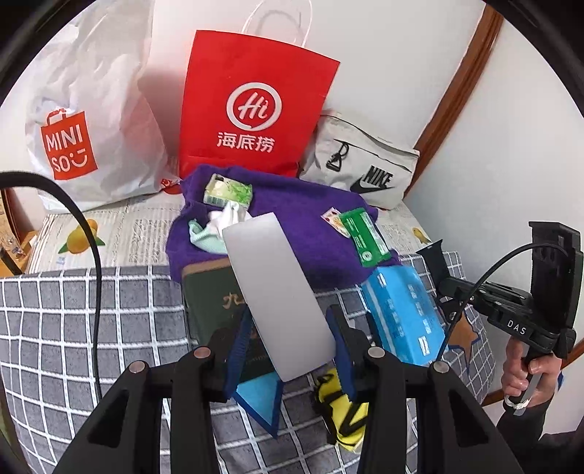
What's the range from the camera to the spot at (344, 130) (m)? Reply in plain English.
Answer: The distance between the lens and the spot at (344, 130) is 0.398 metres.
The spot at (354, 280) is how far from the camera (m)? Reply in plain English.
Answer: The estimated depth of the spot at (354, 280) from the camera is 0.329 metres.
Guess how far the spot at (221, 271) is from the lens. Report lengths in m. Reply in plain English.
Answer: The spot at (221, 271) sits 0.212 metres from the camera.
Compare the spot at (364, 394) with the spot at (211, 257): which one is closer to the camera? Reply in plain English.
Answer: When the spot at (364, 394) and the spot at (211, 257) are compared by distance to the camera, the closer is the spot at (364, 394).
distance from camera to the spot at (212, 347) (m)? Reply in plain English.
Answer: The estimated depth of the spot at (212, 347) from the camera is 0.082 metres.
